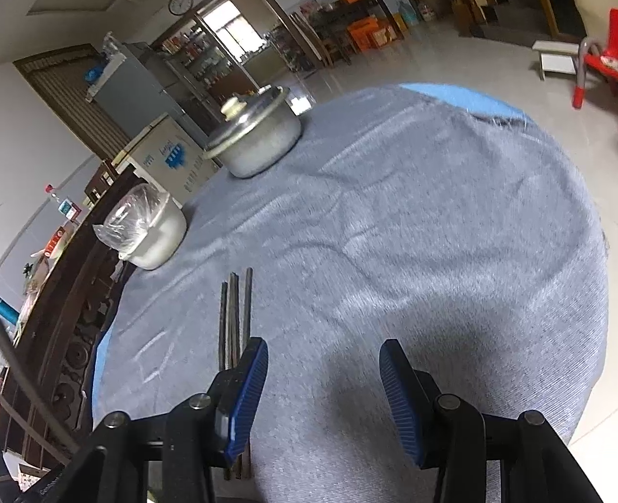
(1) how far away is the surface at (284,397) from the camera in this shot
Give it in cm. Round it.
Solution: 23 centimetres
(2) how far away is the surface at (272,443) from the camera in this shot
Give it in cm. Round it.
Solution: 20 centimetres
(3) how far away is the surface at (319,316) from the camera in this shot
Give it in cm. Round it.
Solution: 26 centimetres
(4) how far away is the surface at (92,186) from the camera in this shot
Give it in cm. Round it.
Solution: 131 centimetres
(5) how far away is the surface at (339,64) from the camera in this shot
Give it in cm. Round it.
Solution: 346 centimetres
